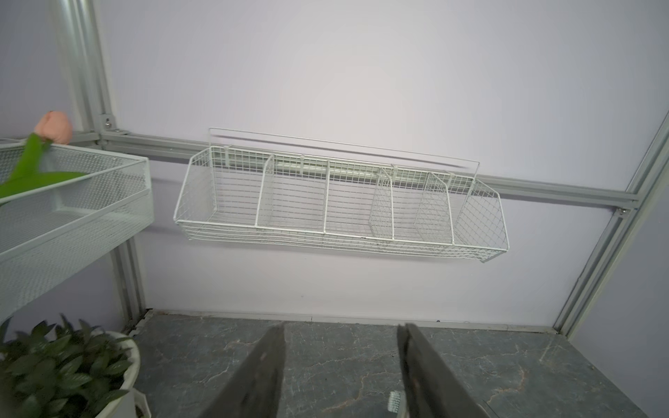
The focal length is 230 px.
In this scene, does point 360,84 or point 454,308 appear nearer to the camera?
point 360,84

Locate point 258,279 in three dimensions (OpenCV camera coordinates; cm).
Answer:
(-19.8, 17.2, 59.0)

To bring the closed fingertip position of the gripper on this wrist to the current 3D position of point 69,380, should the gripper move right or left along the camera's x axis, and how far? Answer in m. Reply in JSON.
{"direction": "left", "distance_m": 0.290}

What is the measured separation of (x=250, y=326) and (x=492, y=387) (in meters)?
0.554

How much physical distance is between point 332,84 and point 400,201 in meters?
0.281

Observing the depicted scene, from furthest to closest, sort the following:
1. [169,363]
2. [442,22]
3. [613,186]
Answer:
[613,186] > [169,363] > [442,22]

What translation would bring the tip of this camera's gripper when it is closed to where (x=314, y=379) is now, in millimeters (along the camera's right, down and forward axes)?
(-46, 275, 376)

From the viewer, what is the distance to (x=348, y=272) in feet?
1.993

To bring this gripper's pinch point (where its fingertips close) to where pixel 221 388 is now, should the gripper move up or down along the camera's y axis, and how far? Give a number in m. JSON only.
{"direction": "down", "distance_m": 0.265}

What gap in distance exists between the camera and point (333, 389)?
1.501 feet

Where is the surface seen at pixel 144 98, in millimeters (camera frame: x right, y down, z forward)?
(-357, -186, 433)

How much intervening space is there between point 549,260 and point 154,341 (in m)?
0.987

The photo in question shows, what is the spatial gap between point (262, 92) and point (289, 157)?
0.122 metres

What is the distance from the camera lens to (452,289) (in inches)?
25.57

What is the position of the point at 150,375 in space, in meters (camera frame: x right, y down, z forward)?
(-0.348, 0.296, 0.436)

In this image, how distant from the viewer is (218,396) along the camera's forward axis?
0.203ft

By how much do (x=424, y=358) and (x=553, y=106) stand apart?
2.135 ft

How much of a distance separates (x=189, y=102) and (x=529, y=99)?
0.680 meters

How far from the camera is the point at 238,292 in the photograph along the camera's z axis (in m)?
0.596

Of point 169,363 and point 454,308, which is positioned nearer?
point 169,363

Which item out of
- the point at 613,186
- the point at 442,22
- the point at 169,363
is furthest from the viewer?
the point at 613,186

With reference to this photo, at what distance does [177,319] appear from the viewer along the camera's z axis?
550 mm

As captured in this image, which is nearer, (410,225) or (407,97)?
(407,97)

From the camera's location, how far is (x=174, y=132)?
45.7 cm

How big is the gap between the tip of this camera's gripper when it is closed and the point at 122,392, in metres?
0.364

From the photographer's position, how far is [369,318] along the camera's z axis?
0.656 meters

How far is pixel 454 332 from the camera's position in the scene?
2.070ft
